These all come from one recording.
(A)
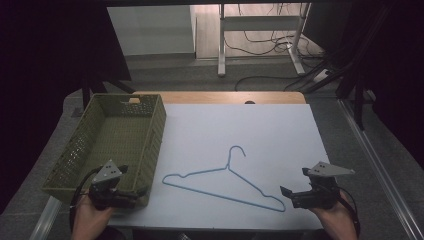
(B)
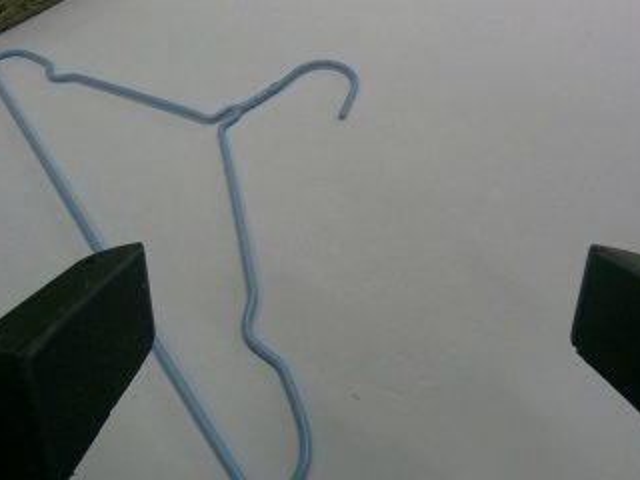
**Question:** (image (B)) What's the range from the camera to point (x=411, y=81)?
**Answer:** 29.6 cm

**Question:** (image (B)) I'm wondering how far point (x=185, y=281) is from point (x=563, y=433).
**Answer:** 18.4 cm

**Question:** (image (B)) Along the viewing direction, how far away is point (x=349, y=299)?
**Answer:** 21.2 cm

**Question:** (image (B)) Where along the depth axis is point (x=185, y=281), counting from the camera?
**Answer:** 22.5 cm

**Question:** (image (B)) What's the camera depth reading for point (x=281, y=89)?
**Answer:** 30.1 cm

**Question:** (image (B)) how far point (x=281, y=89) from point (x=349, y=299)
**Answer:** 16.6 cm

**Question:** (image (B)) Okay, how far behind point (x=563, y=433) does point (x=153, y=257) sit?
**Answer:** 6.2 cm

